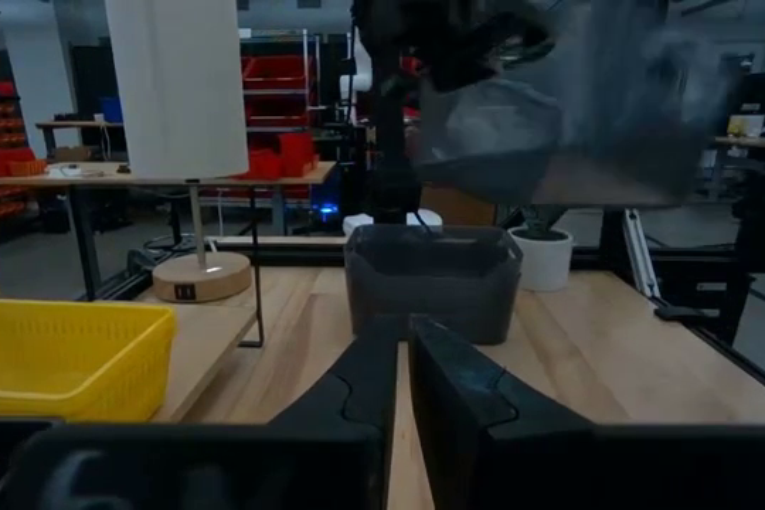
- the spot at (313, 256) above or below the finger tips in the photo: above
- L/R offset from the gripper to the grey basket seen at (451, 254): 0.08 meters to the right
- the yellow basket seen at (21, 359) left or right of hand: left
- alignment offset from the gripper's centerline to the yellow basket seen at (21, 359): 0.28 meters to the left, then 0.14 meters down
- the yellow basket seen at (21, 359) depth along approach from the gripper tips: 0.20 meters
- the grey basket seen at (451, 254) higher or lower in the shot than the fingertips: higher
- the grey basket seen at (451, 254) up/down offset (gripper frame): 0.11 meters down
